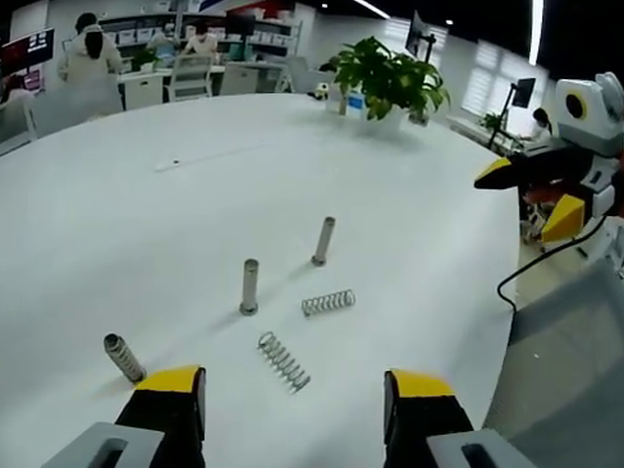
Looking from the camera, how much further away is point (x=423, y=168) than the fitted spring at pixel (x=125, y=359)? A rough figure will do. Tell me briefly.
by 56 cm

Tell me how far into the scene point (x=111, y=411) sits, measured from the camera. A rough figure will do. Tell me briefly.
The camera is 13 cm from point (x=111, y=411).

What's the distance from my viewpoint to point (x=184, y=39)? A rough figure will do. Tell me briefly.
About 380 cm from the camera.

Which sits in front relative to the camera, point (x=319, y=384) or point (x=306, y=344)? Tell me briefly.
That's point (x=319, y=384).

